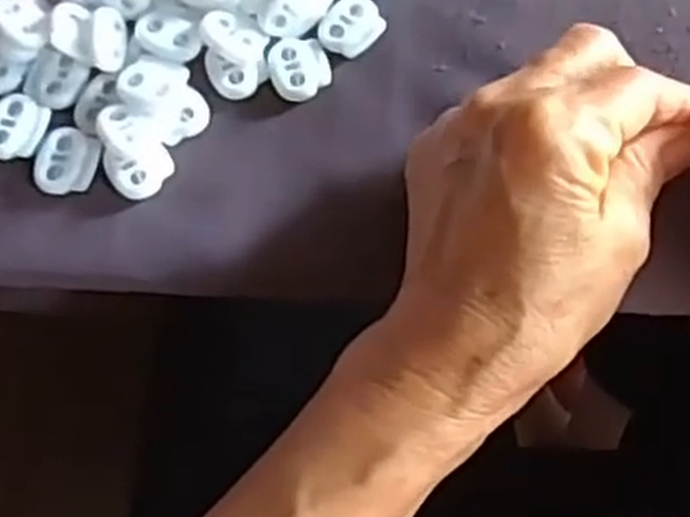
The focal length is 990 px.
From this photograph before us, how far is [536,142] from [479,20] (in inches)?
3.76

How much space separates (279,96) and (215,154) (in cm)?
2.8

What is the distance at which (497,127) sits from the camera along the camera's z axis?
25.9cm

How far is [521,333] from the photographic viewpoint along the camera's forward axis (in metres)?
0.257

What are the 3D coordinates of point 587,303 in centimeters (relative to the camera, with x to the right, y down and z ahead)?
(6.5, 1.2, 26.3)

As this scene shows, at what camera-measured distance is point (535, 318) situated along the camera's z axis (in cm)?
25.8

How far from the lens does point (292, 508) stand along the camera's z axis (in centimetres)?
26.1

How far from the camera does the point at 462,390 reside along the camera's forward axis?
0.260 metres

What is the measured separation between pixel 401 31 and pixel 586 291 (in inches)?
4.85

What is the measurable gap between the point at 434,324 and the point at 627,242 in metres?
0.056

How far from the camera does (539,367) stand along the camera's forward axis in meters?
0.262

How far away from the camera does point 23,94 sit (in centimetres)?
34.8

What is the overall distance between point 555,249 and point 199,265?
12.7cm

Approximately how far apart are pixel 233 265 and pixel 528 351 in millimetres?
113

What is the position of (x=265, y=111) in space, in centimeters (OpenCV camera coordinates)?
(-2.6, -4.9, 33.8)

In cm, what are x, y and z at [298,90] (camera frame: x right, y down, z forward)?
(-1.5, -5.6, 33.5)

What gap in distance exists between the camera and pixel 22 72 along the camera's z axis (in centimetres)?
34.9

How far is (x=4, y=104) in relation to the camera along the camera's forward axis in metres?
0.347
